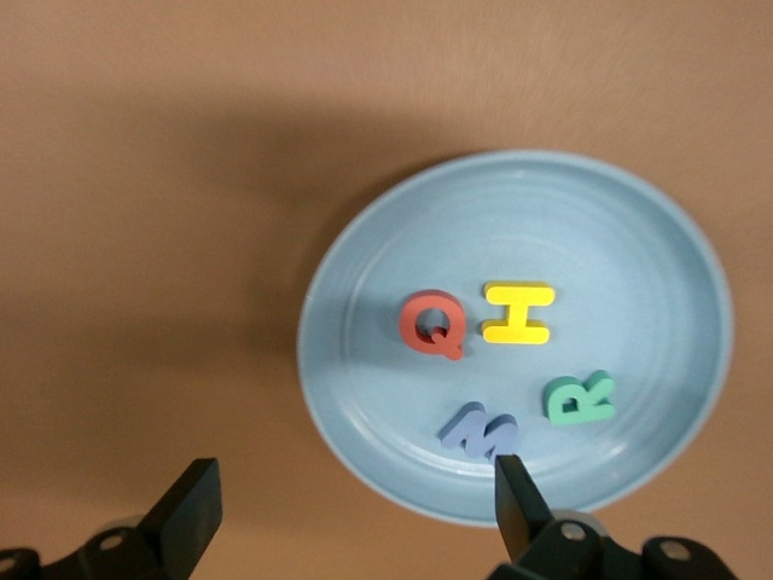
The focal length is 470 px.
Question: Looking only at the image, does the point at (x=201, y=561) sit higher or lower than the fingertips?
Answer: Lower

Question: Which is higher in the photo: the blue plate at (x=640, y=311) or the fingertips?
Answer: The blue plate at (x=640, y=311)

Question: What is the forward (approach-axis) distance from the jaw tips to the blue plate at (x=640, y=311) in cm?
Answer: 6.3 centimeters

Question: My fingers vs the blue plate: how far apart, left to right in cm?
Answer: 13.2 centimeters to the right

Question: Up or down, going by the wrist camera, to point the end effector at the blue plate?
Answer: Up

